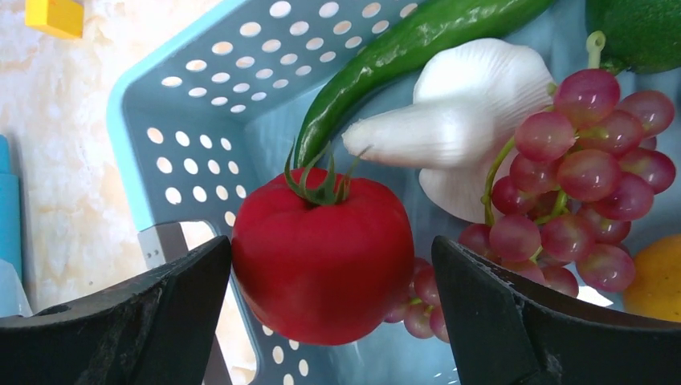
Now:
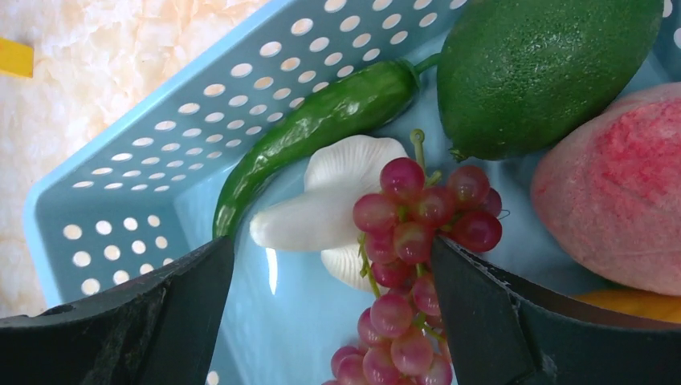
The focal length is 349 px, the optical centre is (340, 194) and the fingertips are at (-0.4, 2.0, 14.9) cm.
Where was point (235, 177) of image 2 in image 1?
[327, 94]
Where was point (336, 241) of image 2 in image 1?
[451, 161]
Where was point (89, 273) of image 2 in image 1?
[171, 182]
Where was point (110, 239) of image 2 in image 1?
[188, 152]
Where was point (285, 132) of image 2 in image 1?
[401, 39]
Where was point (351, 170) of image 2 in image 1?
[475, 81]
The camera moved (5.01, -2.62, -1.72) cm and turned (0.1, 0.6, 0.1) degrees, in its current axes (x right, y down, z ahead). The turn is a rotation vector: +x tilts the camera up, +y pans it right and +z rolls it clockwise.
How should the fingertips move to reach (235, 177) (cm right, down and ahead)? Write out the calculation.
In image 1: (327, 94)
Lens distortion: small
Without the rotation = (327, 94) rotated by (-0.1, -0.6, -0.1) degrees = (323, 95)
Parallax in x = 323 - 235 = 88 px
Pixels from centre = 323 - 340 = -17 px
Depth = (focal length × move right - pixels from centre × move ahead) / parallax = (349 × 5.01 - (-17) × (-1.72)) / 88 = (1748.49 - 29.24) / 88 = 1719.25 / 88 = 19.5 cm
Right of the camera = (x - centre x) × depth / focal length = (235 - 340) × 19.5 / 349 = -5.9 cm
Down from the camera = (y - centre y) × depth / focal length = (177 - 194) × 19.5 / 349 = -0.9 cm
From the fingertips = (right, down, depth) - fingertips = (-5.9, -0.9, 19.5) - (-0.4, 2.0, 14.9) = (-5.5, -2.9, 4.6) cm
Between the fingers? no
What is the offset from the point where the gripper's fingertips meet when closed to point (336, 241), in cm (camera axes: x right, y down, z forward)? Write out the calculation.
In image 1: (451, 161)
Lens distortion: small
Without the rotation = (451, 161) rotated by (-0.1, -0.6, -0.1) degrees = (447, 162)
Parallax in x = 447 - 336 = 111 px
Pixels from centre = 447 - 340 = 107 px
Depth = (focal length × move right - pixels from centre × move ahead) / parallax = (349 × 5.01 - 107 × (-1.72)) / 111 = (1748.49 - (-184.04)) / 111 = 1932.53 / 111 = 17.4 cm
Right of the camera = (x - centre x) × depth / focal length = (336 - 340) × 17.4 / 349 = -0.2 cm
Down from the camera = (y - centre y) × depth / focal length = (241 - 194) × 17.4 / 349 = 2.3 cm
From the fingertips = (right, down, depth) - fingertips = (-0.2, 2.3, 17.4) - (-0.4, 2.0, 14.9) = (0.2, 0.3, 2.5) cm
Between the fingers? no
